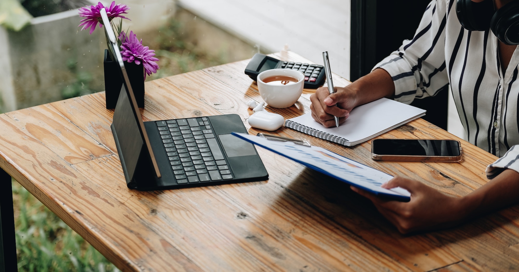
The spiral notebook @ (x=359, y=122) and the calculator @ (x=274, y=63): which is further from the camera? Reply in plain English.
Of the spiral notebook @ (x=359, y=122) and the calculator @ (x=274, y=63), the camera is farther from the calculator.
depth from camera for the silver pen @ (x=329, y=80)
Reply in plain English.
The silver pen @ (x=329, y=80) appears at a camera distance of 118.8 cm.
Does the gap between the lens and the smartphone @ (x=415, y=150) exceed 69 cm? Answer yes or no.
Yes
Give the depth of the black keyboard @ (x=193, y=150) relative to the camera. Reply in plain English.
The black keyboard @ (x=193, y=150) lies at roughly 107.3 cm from the camera.
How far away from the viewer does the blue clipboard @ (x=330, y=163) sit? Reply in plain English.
The distance between the lens and the blue clipboard @ (x=330, y=163) is 96.9 cm.
